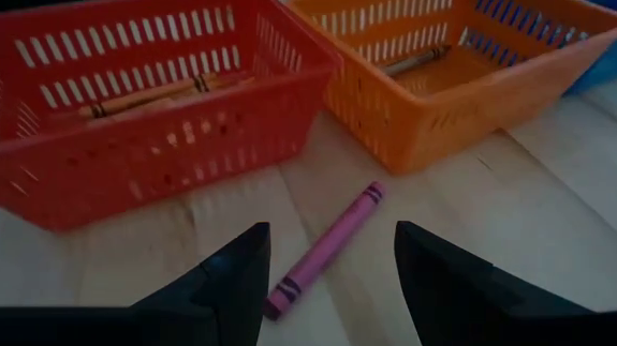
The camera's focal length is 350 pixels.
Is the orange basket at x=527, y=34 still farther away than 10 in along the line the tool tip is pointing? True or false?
False.
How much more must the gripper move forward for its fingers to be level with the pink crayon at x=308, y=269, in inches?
Approximately 1 in.
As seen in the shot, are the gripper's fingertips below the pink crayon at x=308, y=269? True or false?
False.
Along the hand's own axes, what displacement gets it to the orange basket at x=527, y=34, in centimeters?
Right by 13 cm, up by 6 cm and forward by 14 cm.
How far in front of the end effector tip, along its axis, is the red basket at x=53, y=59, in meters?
Approximately 0.10 m.
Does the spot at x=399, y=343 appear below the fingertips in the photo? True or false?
True.
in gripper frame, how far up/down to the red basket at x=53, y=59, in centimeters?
Up by 5 cm.
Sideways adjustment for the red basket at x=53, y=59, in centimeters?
Left by 15 cm.
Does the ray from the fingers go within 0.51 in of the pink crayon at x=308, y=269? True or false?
False.
